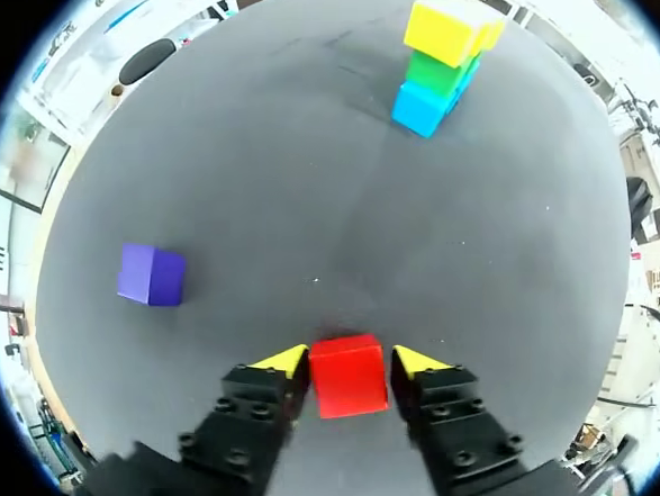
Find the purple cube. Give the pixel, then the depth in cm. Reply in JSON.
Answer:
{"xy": [151, 274], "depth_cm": 9.5}

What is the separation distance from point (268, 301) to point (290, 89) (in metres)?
0.15

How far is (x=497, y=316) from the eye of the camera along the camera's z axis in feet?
0.38

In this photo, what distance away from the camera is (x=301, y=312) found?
119 millimetres

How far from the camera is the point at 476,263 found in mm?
122

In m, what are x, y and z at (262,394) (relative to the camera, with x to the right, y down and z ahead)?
(-0.024, 0.048, 0.066)

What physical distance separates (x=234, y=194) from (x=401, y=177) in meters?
0.10

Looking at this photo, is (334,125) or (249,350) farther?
(334,125)

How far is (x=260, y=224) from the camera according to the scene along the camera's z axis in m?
0.13

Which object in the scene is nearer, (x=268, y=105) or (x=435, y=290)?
(x=435, y=290)

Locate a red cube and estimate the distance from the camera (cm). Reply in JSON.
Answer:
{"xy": [349, 376], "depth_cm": 8.6}

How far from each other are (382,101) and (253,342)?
0.585ft

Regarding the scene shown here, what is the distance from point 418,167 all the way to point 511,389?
0.541 ft

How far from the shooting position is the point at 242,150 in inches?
5.48

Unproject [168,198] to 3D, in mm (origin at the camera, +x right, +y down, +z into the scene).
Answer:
(-113, -35, 134)

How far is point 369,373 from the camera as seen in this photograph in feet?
0.28

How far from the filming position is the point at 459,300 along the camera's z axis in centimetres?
11.8

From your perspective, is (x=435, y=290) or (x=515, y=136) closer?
(x=435, y=290)

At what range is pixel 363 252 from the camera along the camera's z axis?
12.5 cm
